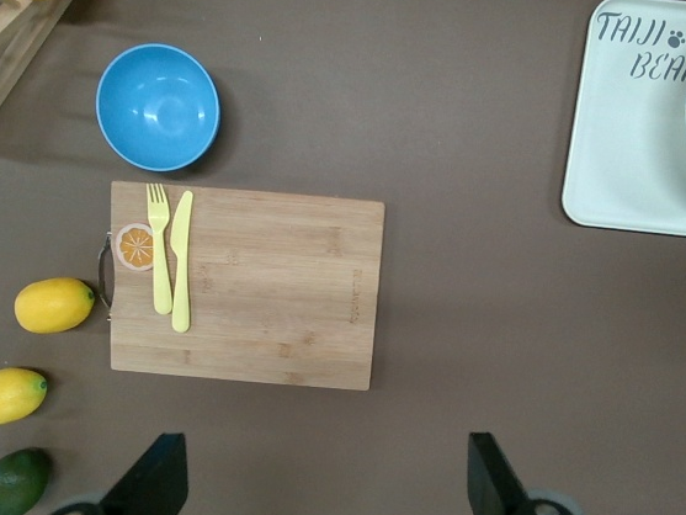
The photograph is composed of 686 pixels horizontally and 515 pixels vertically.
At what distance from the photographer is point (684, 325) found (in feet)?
1.915

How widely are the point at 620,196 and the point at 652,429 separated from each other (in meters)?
0.307

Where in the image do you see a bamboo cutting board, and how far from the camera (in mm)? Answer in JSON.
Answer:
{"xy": [251, 286], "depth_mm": 587}

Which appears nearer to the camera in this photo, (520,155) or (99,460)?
(520,155)

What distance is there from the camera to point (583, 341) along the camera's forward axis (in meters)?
0.592

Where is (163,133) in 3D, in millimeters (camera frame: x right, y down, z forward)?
(-211, -145, 567)

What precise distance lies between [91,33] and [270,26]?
8.30 inches

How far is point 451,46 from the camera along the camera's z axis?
21.91 inches

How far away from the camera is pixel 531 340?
595 mm

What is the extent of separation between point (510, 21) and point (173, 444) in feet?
1.906

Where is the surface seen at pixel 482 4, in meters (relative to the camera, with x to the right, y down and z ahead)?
(0.162, -0.295, 0.550)

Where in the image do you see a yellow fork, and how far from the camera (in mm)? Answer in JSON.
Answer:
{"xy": [159, 249], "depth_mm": 580}

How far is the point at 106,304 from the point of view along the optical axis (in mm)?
606

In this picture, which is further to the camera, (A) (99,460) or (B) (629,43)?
(A) (99,460)

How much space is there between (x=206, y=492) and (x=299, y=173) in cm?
43.9

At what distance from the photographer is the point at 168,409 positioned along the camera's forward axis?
2.044ft

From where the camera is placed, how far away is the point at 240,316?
1.945ft

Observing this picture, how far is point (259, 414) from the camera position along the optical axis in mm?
620

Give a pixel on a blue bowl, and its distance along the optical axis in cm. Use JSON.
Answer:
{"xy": [159, 106], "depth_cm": 56.3}
